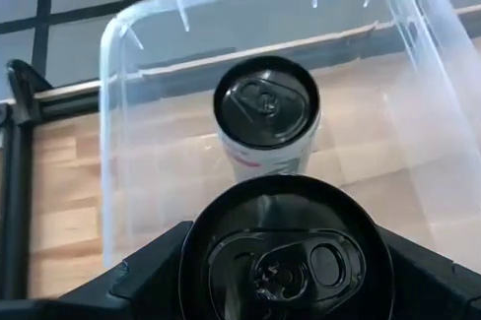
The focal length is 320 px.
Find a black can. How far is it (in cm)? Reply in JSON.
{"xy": [287, 270], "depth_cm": 8.1}
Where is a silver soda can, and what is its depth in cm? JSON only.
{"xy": [267, 112], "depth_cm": 16.2}
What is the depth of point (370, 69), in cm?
34.9
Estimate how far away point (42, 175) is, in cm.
33.7
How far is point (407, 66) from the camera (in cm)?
34.7
